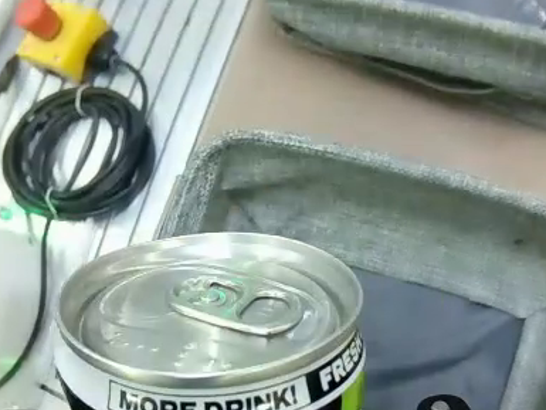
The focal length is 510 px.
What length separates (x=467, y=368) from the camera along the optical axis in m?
0.269

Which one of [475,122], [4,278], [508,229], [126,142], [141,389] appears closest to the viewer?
[141,389]

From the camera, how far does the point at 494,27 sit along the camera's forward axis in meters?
0.229

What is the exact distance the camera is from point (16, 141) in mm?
505

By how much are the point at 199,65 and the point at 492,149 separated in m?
0.316

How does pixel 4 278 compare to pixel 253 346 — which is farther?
pixel 4 278

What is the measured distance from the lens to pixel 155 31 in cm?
53.5

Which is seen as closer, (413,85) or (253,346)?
(253,346)

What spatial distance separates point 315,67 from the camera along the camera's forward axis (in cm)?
33.8

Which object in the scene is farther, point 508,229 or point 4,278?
point 4,278

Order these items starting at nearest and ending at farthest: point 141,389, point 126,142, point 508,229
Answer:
point 141,389 < point 508,229 < point 126,142

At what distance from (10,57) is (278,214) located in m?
0.445

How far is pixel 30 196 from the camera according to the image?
47.9cm

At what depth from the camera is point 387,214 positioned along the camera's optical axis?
0.947ft

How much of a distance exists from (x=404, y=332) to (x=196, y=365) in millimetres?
219

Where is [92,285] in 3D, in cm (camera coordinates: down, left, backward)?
(1.8, 4.0, -10.9)

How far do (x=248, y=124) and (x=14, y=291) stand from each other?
0.276m

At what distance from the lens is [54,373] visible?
459 mm

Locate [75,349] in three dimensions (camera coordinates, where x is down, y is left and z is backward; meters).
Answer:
(0.028, 0.038, -0.092)

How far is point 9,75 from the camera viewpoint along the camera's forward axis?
21.25 inches

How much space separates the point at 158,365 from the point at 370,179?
18.9 cm

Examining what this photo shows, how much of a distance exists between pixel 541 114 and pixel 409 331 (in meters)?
0.160

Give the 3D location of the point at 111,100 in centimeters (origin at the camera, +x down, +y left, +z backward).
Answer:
(-10.9, 16.2, -49.9)
